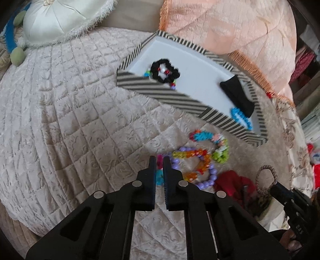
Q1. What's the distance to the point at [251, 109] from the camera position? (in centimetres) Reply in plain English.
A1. The z-distance from the camera to the point at [251, 109] is 23.4 cm.

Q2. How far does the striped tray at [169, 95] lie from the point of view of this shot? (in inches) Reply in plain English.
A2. From the viewpoint of this photo, the striped tray at [169, 95] is 7.1 in away.

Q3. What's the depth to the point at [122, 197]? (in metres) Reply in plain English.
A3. The distance from the camera to the point at [122, 197] is 0.064 m.

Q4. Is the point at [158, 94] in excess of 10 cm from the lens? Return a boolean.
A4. True

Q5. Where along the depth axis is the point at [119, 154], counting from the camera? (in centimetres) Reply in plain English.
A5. Relative to the camera, the point at [119, 154] sits at a depth of 14.4 cm.

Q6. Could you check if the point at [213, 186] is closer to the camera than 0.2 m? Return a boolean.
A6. True

